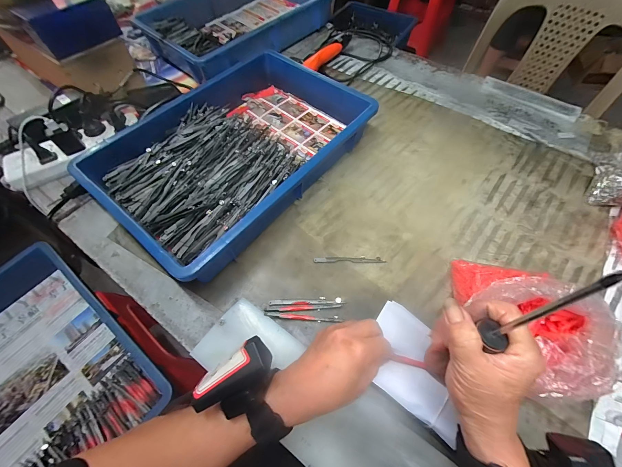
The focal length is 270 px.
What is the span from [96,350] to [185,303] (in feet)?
0.903

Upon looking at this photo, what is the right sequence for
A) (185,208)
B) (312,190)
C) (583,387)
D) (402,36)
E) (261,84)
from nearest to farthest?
(583,387)
(185,208)
(312,190)
(261,84)
(402,36)

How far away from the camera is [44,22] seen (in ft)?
1.560

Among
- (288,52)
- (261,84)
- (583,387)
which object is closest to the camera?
(583,387)

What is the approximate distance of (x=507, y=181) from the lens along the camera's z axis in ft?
1.583

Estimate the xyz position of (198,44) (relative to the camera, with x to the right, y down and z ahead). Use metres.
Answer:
(-0.257, -0.431, 0.608)

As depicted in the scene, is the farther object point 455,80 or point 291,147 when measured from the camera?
point 455,80

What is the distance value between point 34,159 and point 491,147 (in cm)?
82.1

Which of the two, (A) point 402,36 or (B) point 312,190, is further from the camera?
(A) point 402,36

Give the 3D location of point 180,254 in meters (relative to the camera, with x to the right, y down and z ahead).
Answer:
(-0.181, 0.029, 0.371)

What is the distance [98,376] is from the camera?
47.0cm

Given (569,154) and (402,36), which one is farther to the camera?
(402,36)

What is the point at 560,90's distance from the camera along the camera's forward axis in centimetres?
185.0

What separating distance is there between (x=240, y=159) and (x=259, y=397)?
33.9 centimetres

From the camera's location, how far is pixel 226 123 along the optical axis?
1.512ft

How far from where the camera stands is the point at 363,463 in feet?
0.934

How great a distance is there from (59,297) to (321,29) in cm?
89.6

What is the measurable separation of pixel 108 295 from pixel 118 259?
28.6 centimetres

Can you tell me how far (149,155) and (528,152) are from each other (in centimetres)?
68.1

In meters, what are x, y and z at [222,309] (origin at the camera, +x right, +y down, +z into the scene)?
(-0.121, 0.104, 0.365)

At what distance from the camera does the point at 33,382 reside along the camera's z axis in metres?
0.467

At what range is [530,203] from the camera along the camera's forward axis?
18.24 inches

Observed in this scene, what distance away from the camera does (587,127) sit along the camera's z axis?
0.547m
